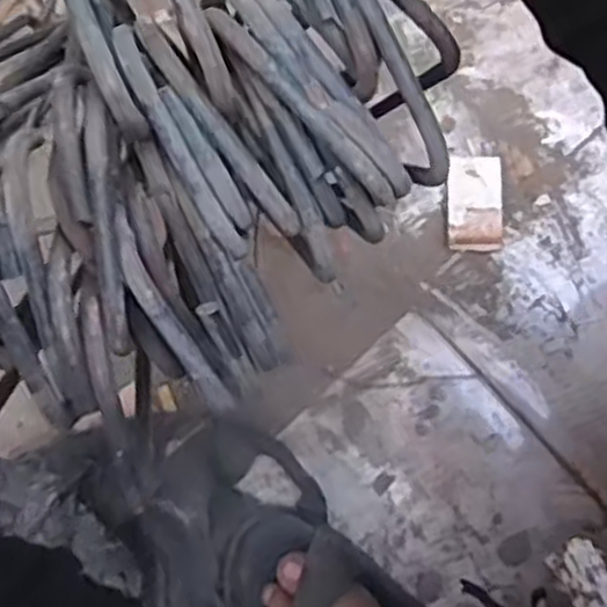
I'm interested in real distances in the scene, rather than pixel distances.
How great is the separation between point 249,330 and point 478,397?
0.451 metres

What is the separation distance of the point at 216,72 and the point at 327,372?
50.4 cm

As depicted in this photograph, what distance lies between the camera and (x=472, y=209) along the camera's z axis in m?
0.759

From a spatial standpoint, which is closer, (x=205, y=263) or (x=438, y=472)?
(x=205, y=263)

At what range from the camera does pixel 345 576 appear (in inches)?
28.80

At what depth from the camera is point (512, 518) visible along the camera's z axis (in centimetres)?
74.6

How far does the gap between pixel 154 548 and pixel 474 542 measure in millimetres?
260

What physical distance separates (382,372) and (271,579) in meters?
0.184

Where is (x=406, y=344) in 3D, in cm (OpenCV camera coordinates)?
(9.0, 3.4, 77.6)

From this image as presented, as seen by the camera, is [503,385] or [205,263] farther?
[503,385]

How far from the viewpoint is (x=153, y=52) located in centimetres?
30.7

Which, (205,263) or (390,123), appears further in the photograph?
(390,123)

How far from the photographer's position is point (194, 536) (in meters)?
0.779

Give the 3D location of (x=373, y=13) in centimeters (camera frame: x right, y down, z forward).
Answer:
(2.4, -9.9, 29.3)

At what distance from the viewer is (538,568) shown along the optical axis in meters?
0.738

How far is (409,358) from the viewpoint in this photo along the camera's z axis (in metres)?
0.776

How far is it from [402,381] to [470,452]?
0.081 meters

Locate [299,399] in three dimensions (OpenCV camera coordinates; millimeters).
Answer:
(-1, 78, 775)

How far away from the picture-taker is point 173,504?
792 mm

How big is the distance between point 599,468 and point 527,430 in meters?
0.065

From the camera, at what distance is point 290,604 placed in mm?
739
